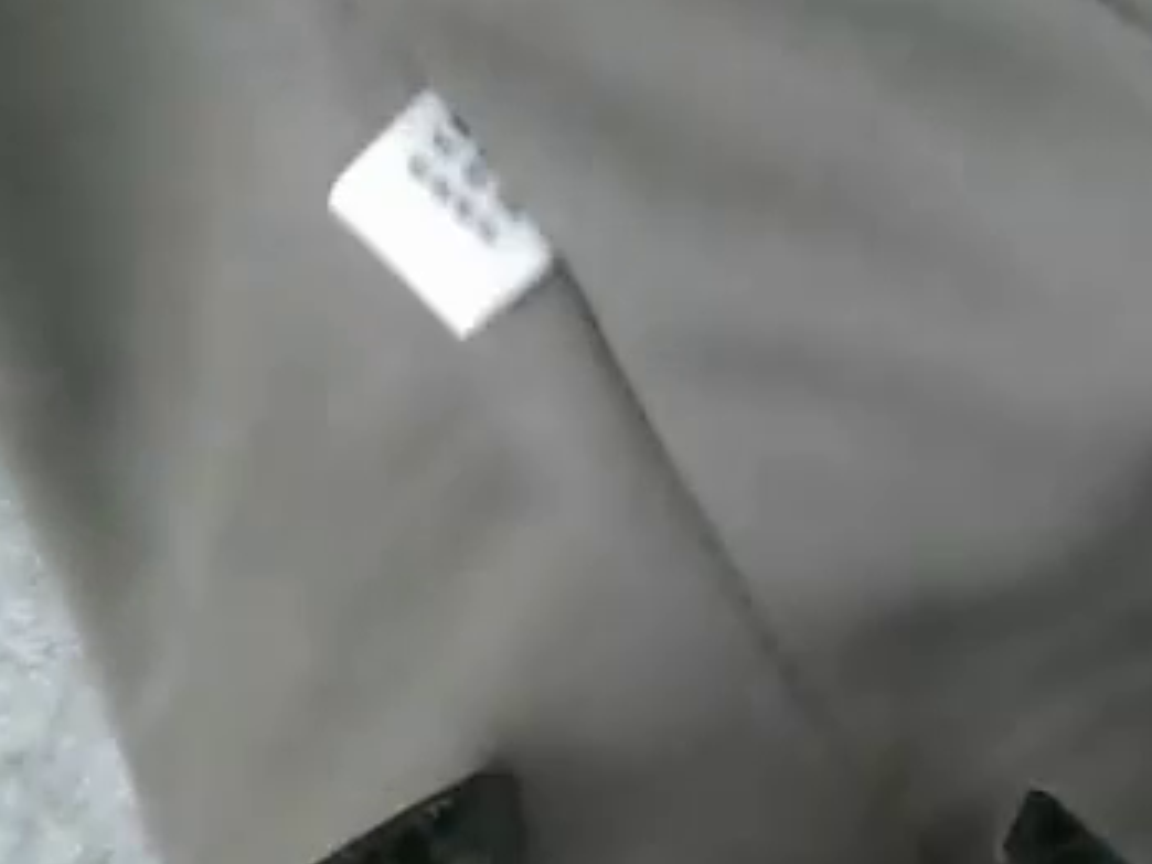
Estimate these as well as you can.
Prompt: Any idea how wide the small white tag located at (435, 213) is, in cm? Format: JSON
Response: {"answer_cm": 1.4}

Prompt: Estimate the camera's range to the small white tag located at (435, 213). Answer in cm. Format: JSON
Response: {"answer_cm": 14.4}

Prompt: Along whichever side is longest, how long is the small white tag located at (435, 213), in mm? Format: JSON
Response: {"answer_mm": 20}

